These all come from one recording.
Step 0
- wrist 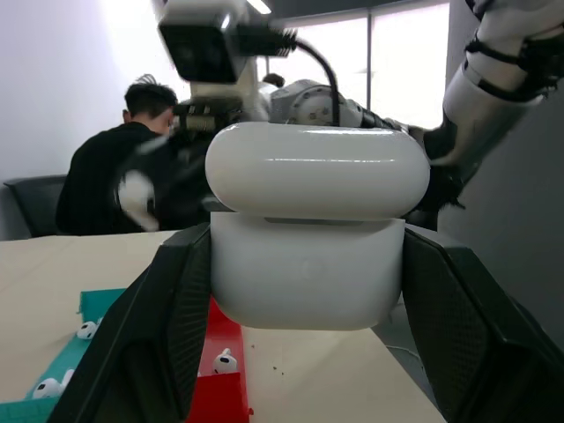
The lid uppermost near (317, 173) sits 0.078m from the camera.
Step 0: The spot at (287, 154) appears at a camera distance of 0.078m.
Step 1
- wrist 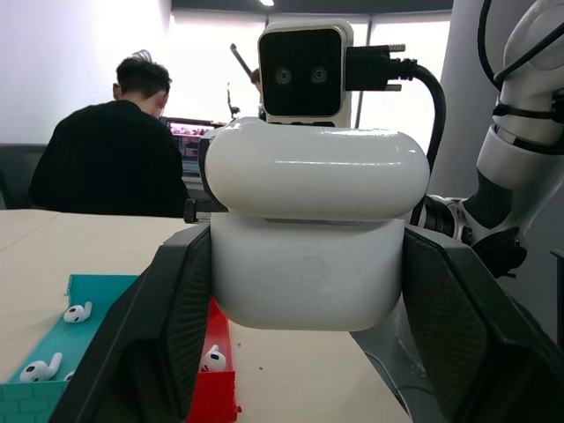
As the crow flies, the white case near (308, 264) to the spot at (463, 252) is 0.034m.
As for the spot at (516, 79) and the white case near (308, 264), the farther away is the spot at (516, 79).
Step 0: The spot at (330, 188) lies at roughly 0.078m from the camera.
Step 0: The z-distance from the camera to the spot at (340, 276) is 0.085m.
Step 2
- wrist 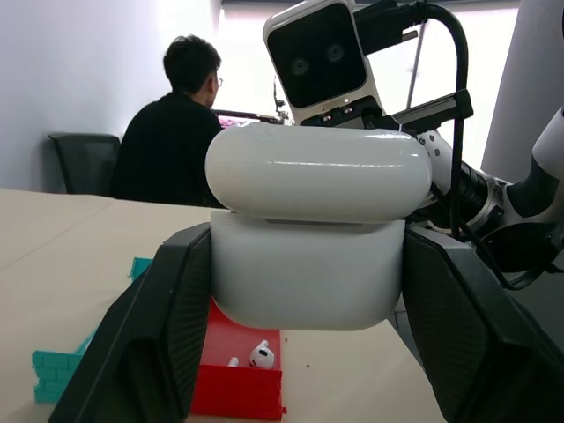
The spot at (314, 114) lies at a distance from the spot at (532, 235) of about 0.244m.
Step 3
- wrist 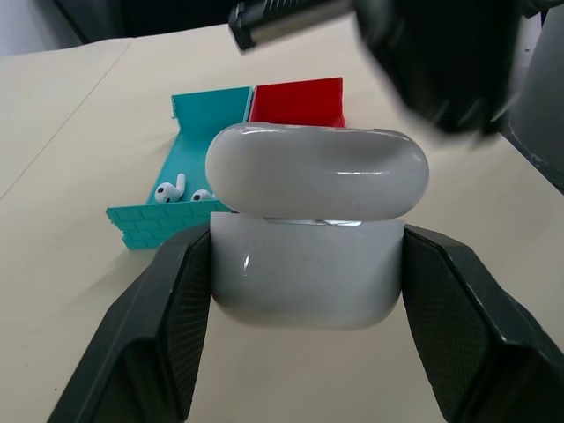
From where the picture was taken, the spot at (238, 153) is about 0.080m away.
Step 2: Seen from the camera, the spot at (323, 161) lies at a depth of 0.079m.
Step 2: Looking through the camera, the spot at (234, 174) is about 0.080m away.
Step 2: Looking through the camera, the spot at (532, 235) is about 0.294m away.
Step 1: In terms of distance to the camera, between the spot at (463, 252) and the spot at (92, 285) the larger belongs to the spot at (92, 285).
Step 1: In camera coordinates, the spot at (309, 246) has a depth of 0.084m.
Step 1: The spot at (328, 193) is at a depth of 0.077m.
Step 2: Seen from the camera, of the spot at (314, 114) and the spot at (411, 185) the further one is the spot at (314, 114).
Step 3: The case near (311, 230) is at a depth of 0.083m.
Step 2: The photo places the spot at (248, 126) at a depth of 0.086m.
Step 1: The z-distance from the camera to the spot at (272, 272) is 0.084m.
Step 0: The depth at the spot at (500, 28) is 0.257m.
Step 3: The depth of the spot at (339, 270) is 0.083m.
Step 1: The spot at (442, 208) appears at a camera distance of 0.333m.
